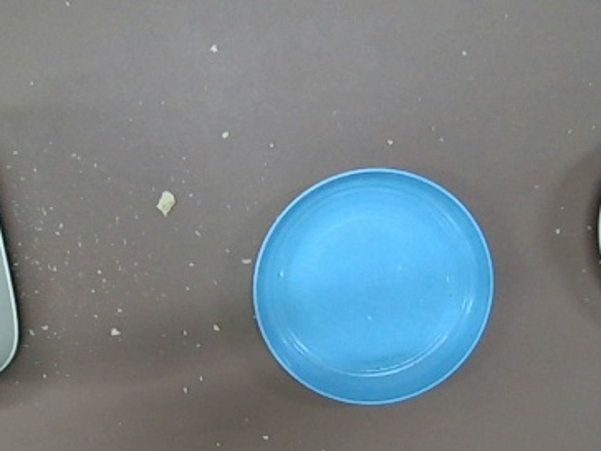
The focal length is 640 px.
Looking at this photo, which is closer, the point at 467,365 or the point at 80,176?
the point at 80,176

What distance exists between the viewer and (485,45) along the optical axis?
545mm

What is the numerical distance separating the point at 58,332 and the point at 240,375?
164 mm

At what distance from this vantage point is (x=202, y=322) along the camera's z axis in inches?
21.67

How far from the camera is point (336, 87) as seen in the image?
0.540 meters

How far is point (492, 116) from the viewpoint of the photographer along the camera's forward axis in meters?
0.551

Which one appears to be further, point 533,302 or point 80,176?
point 533,302

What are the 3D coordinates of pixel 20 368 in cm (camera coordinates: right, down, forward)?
(-24.8, 12.7, 54.3)

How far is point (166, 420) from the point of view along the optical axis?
0.556m

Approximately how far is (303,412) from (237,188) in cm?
20.6

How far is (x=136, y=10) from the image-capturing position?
523mm

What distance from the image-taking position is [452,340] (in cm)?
55.4

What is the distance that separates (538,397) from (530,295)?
0.092 m

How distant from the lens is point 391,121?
54.6cm

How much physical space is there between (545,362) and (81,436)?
41.8 centimetres

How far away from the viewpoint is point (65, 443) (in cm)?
55.2

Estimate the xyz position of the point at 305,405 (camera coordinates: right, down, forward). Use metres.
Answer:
(0.004, 0.160, 0.563)

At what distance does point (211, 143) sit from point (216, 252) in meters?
0.092

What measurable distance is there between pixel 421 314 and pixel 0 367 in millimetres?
361

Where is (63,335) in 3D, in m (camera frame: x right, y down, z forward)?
(-0.208, 0.096, 0.543)
